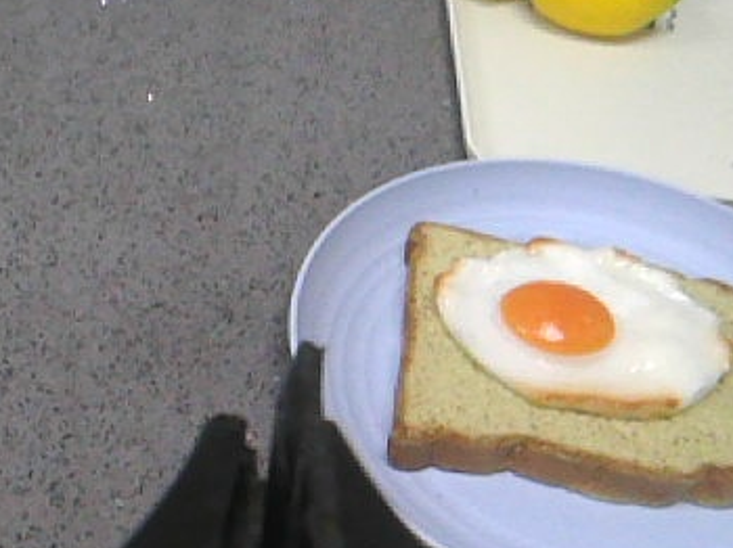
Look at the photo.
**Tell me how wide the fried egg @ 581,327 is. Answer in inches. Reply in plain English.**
The span of the fried egg @ 581,327 from edge to edge is 4.1in.

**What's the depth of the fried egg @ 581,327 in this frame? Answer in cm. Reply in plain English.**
The camera is separated from the fried egg @ 581,327 by 36.8cm.

